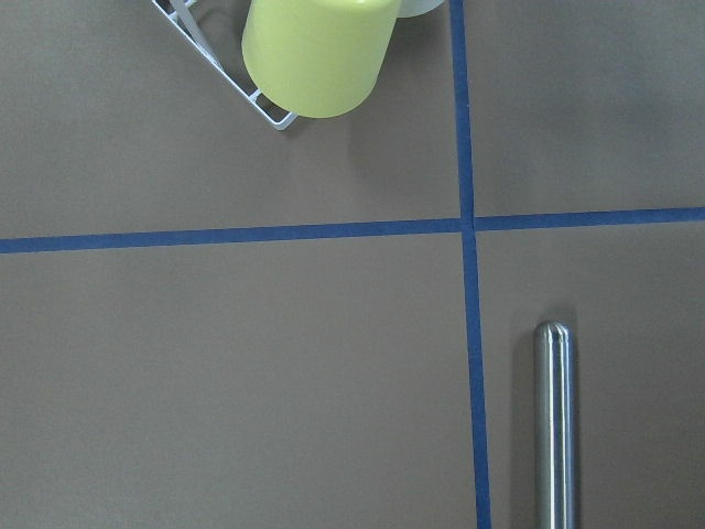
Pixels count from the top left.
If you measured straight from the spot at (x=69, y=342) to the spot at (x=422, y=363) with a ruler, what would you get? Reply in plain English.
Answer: Roughly 24.6 cm.
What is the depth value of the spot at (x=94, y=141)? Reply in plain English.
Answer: Approximately 35.9 cm.
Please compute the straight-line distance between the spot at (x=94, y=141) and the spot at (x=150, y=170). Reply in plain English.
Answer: It comes to 4.4 cm.
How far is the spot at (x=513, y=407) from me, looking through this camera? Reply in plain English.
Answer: It's about 35.9 cm away.
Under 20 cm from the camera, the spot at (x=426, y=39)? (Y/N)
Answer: N
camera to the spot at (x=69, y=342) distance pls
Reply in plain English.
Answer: Roughly 35.7 cm from the viewpoint.
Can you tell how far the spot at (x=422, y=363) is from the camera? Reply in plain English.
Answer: Its depth is about 35.9 cm.
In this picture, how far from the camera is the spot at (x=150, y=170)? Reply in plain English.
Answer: Depth: 35.9 cm.
